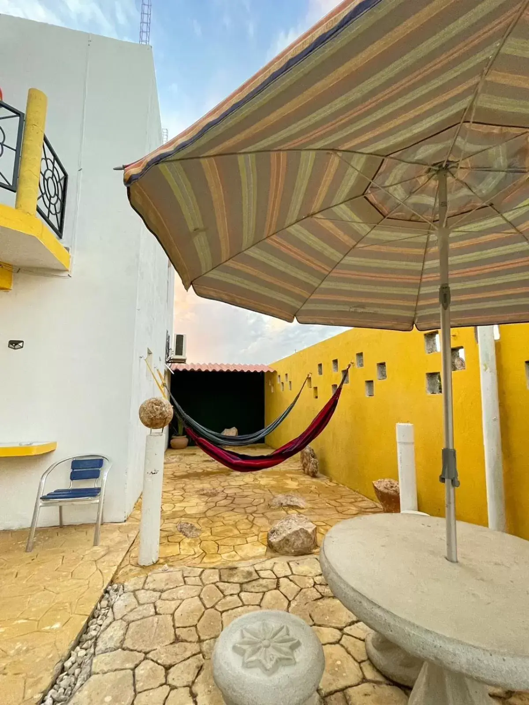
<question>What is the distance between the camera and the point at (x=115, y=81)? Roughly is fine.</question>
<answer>3.6 meters</answer>
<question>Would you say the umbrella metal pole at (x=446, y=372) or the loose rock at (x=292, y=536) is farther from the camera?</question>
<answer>the loose rock</answer>
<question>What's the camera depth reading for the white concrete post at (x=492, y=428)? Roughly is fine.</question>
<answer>2.5 meters</answer>
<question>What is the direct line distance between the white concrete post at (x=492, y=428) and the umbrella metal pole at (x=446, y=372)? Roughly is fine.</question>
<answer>1.3 meters</answer>
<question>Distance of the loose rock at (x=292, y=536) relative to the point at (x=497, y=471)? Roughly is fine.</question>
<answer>1.4 meters</answer>
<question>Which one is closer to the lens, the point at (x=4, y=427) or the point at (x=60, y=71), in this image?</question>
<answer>the point at (x=4, y=427)</answer>
